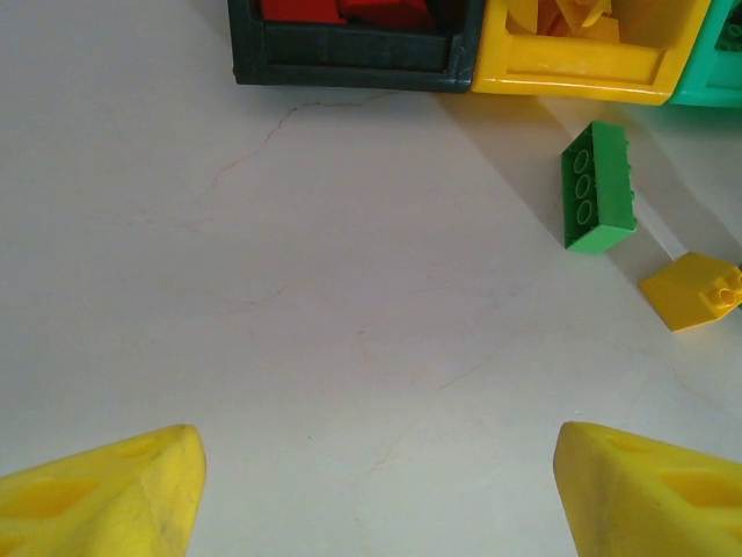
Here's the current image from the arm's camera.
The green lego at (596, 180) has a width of 4 centimeters.
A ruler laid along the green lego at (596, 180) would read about 7 centimeters.
